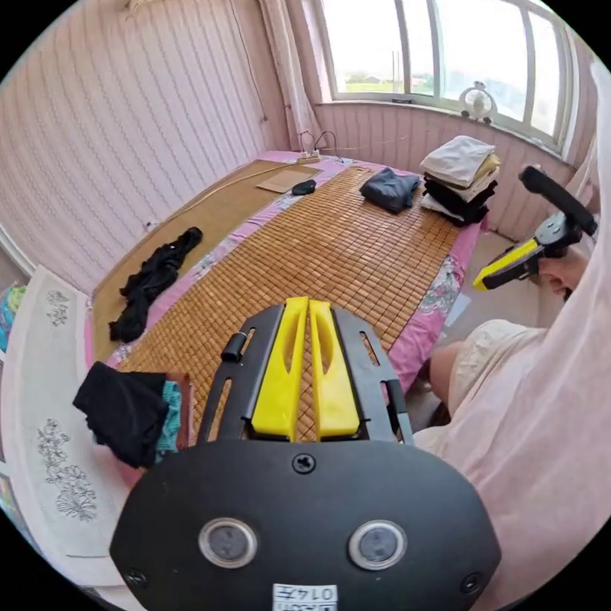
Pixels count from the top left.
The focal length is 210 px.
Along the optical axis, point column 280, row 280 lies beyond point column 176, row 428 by 36 cm.
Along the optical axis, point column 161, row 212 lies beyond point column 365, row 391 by 148 cm.
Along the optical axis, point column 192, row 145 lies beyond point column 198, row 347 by 60 cm.
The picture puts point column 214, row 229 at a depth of 123 cm.
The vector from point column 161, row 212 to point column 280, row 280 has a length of 157 cm.
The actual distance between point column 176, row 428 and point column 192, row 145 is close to 211 cm.
